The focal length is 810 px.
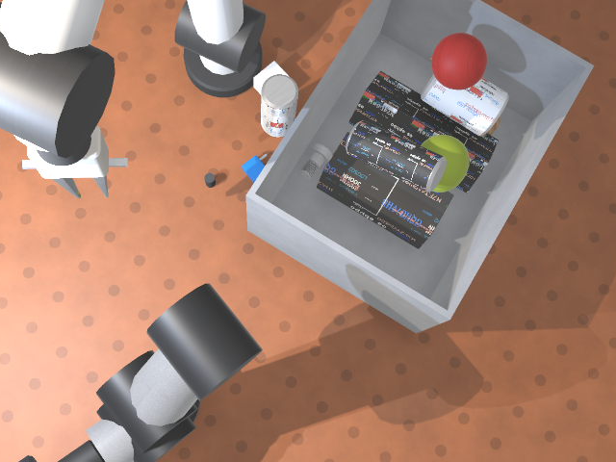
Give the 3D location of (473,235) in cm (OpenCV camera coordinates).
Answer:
(24.1, 0.6, 119.2)

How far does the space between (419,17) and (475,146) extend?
0.691 feet

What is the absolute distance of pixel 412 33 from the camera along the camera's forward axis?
4.154 ft

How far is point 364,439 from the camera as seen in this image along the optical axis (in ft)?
3.915

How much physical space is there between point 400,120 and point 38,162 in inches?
23.05

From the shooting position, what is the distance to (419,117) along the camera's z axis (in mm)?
1202

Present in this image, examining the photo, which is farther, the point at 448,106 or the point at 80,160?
the point at 448,106

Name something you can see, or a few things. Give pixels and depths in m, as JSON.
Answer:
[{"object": "box", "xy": [383, 197], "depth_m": 1.180}, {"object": "can", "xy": [396, 156], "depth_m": 1.100}]

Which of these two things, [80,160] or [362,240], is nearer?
[80,160]

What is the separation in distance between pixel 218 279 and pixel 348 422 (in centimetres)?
28.7

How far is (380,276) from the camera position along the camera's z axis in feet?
3.346

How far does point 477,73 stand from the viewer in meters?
1.097

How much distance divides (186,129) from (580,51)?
2.154ft

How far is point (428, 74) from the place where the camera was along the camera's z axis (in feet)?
4.304

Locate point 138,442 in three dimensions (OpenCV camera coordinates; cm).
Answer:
(-21.1, 26.3, 100.5)

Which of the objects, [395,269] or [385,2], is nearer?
[385,2]

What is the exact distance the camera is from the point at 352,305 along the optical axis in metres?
1.232

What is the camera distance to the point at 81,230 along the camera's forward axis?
1229mm
